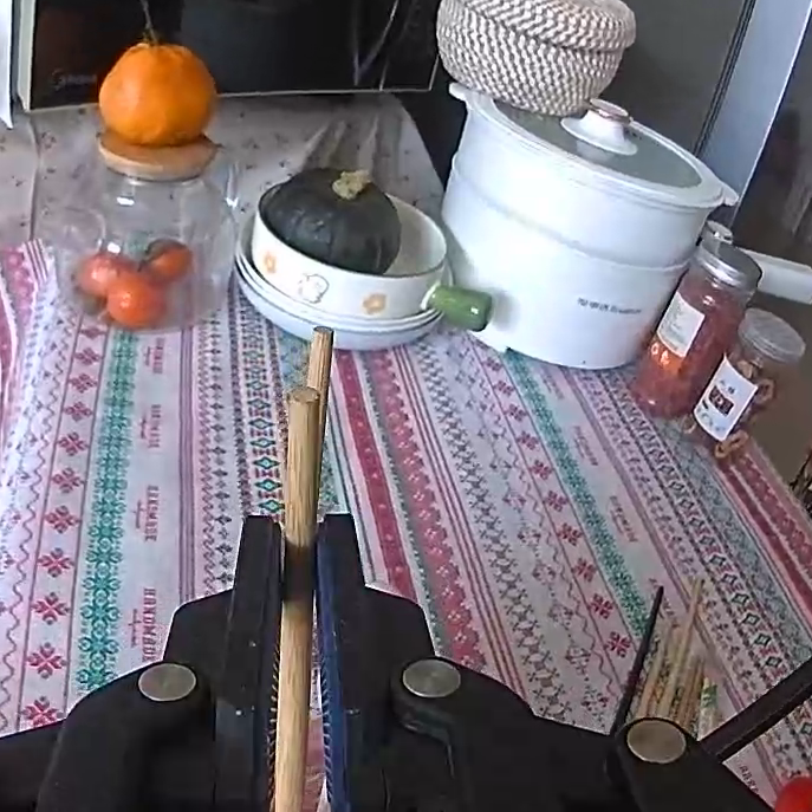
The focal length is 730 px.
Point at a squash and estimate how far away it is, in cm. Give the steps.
Position in the image: (337, 218)
Edges: (262, 214), (401, 224)
Span in the image = √((401 − 262)² + (224 − 214)²) = 139 px
Real span ≈ 10.4 cm
Distance = focal length × real span ÷ span in the image = 730 × 10.4 ÷ 139 = 54.6 cm
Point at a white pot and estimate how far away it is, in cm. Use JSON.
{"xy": [573, 223], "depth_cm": 50.2}
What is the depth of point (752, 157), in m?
0.653
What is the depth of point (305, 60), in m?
0.668
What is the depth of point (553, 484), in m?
0.477
